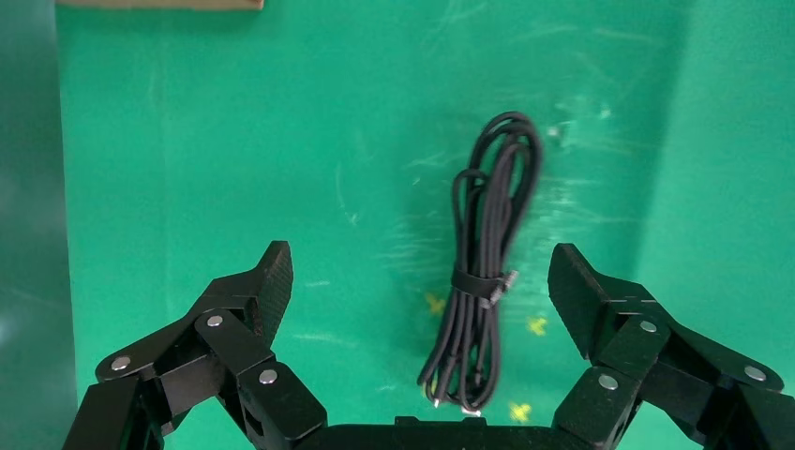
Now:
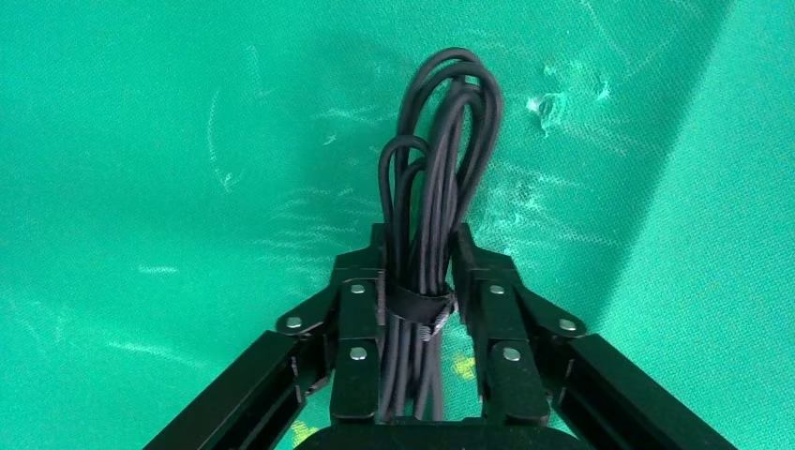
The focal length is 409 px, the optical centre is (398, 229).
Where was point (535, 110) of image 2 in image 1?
[556, 134]
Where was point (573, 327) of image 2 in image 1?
on the gripper
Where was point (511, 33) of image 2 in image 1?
[528, 87]
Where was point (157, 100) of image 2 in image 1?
[303, 175]
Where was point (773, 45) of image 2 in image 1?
[732, 54]
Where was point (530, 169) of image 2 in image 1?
[559, 177]
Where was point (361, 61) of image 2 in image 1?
[428, 126]
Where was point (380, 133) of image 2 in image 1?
[448, 171]
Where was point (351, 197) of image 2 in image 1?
[436, 216]
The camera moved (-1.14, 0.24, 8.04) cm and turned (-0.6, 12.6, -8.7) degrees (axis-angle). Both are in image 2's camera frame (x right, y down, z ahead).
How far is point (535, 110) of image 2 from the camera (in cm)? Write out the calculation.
Same point in image 1: (556, 134)
Lens distortion: small
Without the rotation = (556, 134) rotated by (0.6, -12.6, 8.7) degrees = (472, 152)
Disparity in x = 472 - 535 = -63 px
Pixels from centre = 472 - 398 = 74 px
Depth = (focal length * move right - pixels from centre * move ahead) / disparity = (409 * (-1.14) - 74 * 8.04) / (-63) = (-466.26 - 594.96) / (-63) = -1061.22 / (-63) = 16.8 cm
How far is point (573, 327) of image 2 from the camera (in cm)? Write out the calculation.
Same point in image 1: it moves with the camera, so can't triangulate
Estimated depth ~ 10.6 cm
